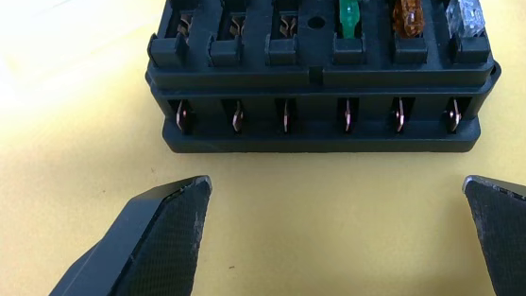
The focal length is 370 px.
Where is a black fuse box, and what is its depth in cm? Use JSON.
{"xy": [255, 70], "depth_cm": 9.7}
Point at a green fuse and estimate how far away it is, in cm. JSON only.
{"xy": [349, 6], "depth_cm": 9.4}
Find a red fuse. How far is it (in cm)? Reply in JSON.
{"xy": [408, 15], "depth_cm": 9.2}
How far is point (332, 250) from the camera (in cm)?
10.2
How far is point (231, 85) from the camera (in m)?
0.101
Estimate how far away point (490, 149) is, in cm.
11.2
